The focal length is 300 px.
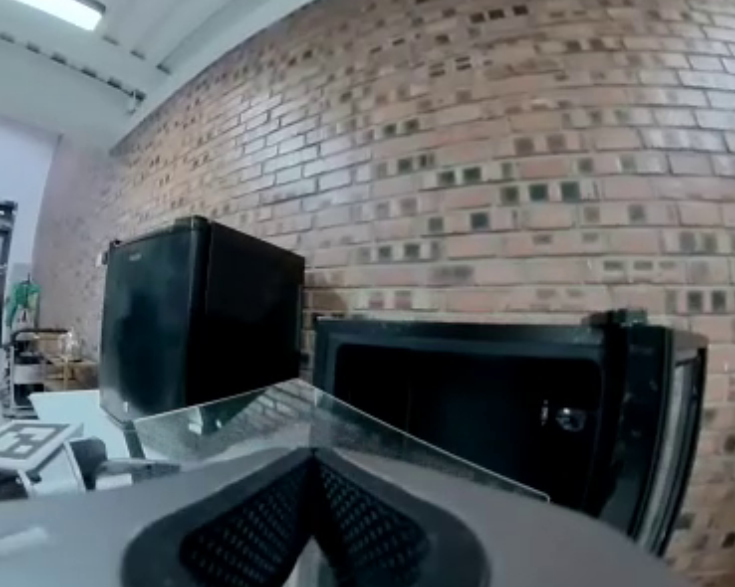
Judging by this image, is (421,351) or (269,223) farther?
(269,223)

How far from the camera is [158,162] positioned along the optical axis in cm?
137.7

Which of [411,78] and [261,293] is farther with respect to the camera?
[411,78]

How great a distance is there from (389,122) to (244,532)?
3.021 feet

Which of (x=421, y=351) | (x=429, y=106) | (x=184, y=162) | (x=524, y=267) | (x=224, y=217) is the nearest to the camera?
(x=421, y=351)

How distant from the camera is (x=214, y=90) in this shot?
3.978 ft

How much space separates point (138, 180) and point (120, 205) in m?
0.278

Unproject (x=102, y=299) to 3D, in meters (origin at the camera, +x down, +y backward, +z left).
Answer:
(0.030, -1.543, 1.756)

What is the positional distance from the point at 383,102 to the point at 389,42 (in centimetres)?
24.9

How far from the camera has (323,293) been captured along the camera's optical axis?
2.716ft

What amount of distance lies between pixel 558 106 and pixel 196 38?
2.150 meters

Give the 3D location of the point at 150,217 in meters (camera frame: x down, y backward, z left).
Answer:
(-0.420, -1.326, 1.142)

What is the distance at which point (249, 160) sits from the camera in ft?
3.354

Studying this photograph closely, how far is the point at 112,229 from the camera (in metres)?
1.573

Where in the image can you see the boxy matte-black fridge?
(514, 389)

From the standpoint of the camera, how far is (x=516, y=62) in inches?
25.91

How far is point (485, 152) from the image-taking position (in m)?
0.684

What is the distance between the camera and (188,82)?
1.366 m

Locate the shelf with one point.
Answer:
[345,422]
